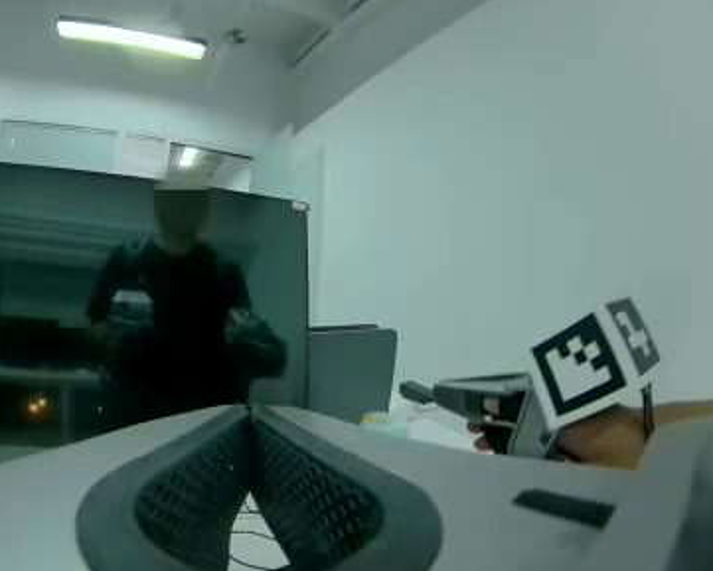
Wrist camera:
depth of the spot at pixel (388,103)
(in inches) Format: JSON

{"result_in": 80.0}

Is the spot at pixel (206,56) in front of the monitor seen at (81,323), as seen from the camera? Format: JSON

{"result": false}

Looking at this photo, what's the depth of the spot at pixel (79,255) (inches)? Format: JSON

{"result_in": 9.4}

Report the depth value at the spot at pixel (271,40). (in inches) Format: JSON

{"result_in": 120.1}

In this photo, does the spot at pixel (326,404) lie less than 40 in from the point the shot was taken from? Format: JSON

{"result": true}

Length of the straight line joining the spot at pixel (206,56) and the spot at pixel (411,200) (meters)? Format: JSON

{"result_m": 3.170}

